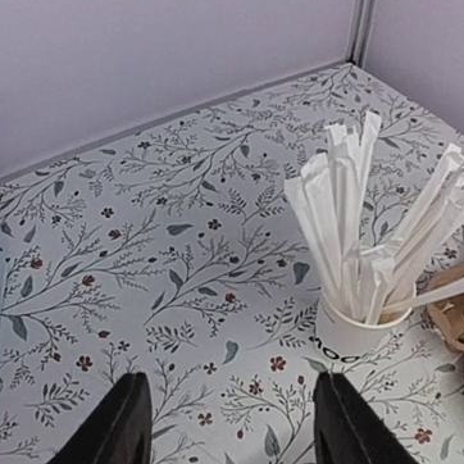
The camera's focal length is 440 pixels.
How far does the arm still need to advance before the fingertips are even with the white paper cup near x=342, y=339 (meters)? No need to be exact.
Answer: about 0.20 meters
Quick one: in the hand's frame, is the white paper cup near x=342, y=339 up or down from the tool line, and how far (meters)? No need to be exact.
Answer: down: 0.20 meters
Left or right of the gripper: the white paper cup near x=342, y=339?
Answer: right
